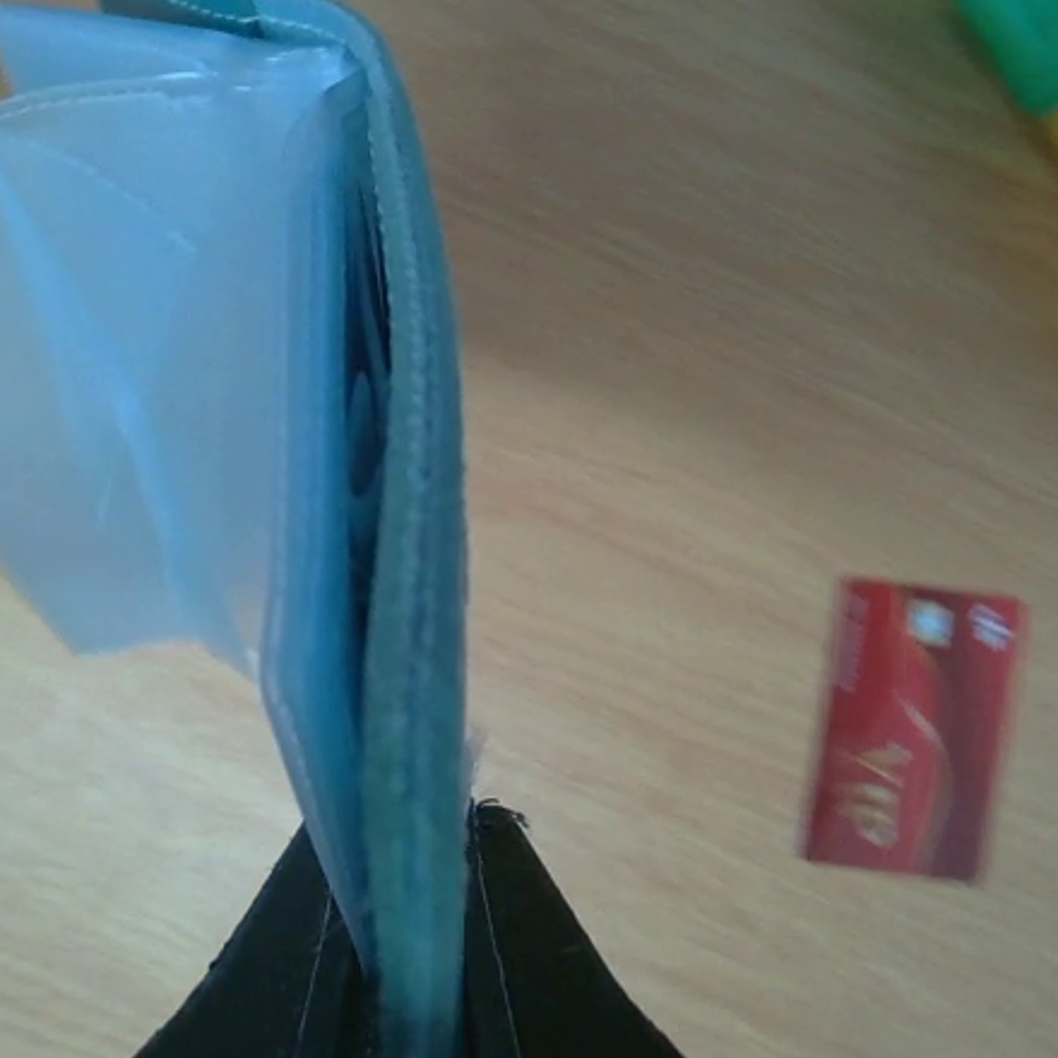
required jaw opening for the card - 5.3 cm
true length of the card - 8.4 cm
